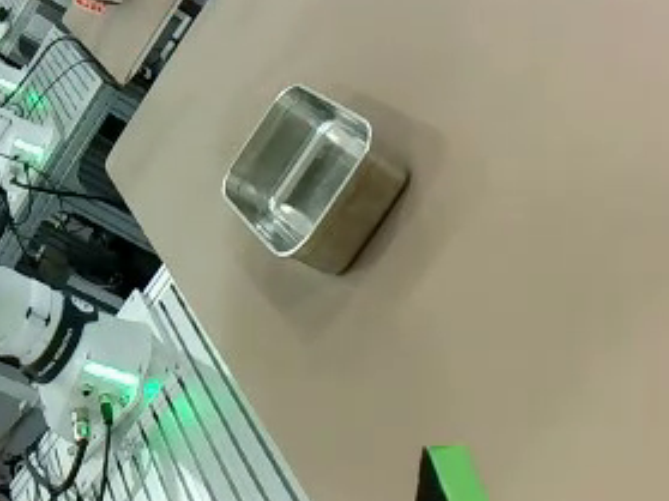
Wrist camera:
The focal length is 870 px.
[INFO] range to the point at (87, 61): 2415 millimeters
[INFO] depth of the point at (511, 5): 688 millimeters
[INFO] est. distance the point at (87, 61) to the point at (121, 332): 1487 millimeters
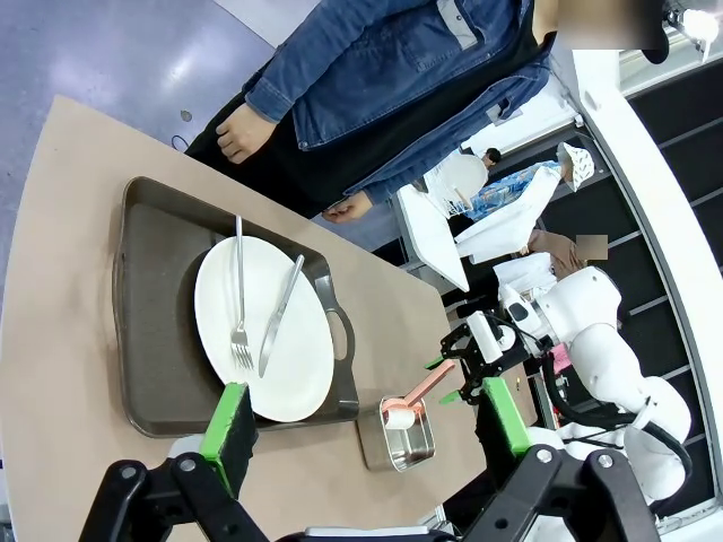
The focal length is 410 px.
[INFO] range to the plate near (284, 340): 554 millimeters
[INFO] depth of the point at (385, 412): 646 millimeters
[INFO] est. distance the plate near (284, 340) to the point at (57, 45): 1684 millimeters
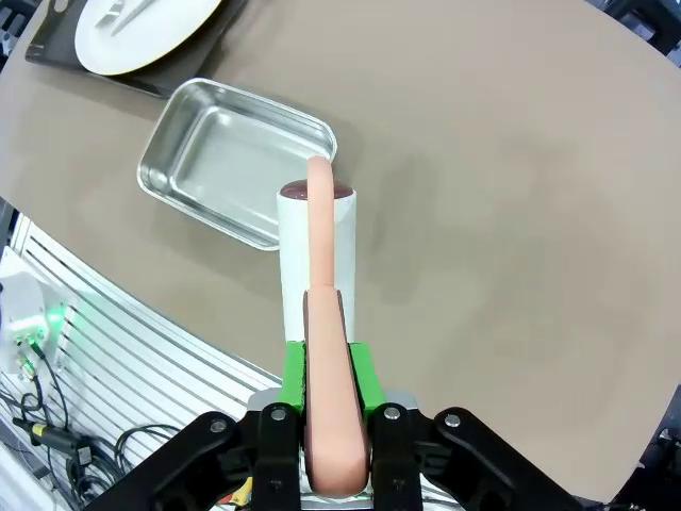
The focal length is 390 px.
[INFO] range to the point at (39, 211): 420 millimeters
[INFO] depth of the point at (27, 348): 518 millimeters
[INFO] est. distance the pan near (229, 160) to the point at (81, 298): 415 millimeters
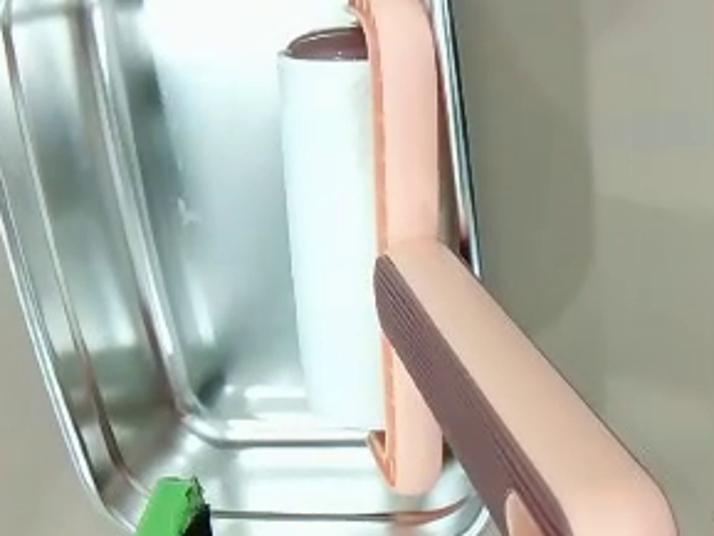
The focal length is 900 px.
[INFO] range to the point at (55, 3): 241 millimeters
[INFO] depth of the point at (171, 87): 268 millimeters
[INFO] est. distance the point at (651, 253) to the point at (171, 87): 152 millimeters
